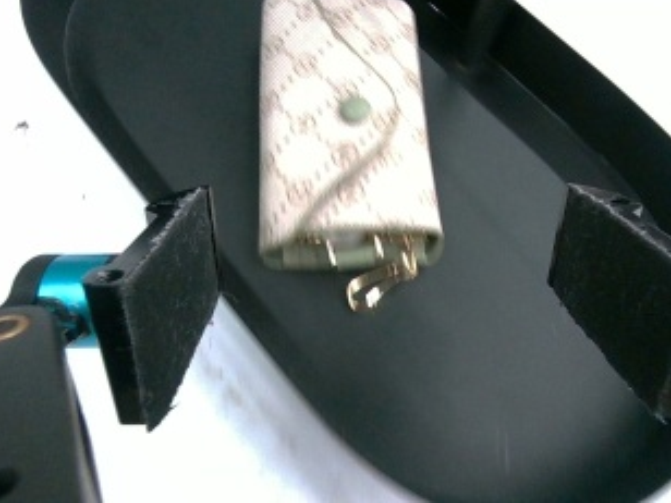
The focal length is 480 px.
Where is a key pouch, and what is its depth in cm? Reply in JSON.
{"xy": [345, 133], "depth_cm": 15.2}
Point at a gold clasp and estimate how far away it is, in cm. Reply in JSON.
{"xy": [380, 281], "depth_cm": 16.8}
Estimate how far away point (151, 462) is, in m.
0.144
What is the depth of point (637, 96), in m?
0.211
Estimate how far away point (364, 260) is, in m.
0.161
